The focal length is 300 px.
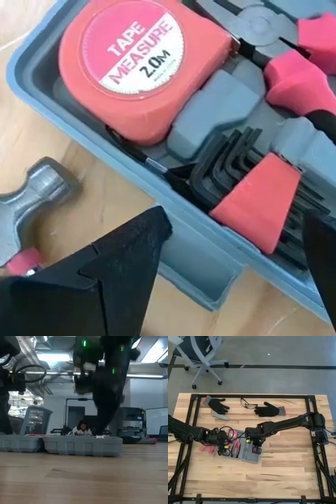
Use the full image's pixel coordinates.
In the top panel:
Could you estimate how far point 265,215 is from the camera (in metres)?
0.104

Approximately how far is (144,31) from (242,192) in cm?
7.0

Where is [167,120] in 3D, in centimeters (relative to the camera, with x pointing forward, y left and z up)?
(11.2, 0.0, 1.8)

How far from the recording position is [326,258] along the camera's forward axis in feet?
0.265

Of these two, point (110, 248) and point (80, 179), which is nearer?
point (110, 248)

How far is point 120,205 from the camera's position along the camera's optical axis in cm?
14.0

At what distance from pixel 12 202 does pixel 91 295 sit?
0.290ft

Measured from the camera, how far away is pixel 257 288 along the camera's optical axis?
0.428 feet

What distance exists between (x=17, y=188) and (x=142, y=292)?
89 millimetres

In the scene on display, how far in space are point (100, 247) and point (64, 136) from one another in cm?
8.7

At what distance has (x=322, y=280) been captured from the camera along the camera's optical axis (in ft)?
0.272

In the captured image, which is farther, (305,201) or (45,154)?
(45,154)

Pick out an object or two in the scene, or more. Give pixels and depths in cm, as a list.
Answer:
- tape measure (139, 63): 11.1 cm

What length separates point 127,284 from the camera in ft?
0.239

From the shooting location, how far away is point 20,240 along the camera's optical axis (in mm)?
126

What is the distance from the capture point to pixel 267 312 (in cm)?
12.9

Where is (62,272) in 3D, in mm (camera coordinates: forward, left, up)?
(62, 21, -21)
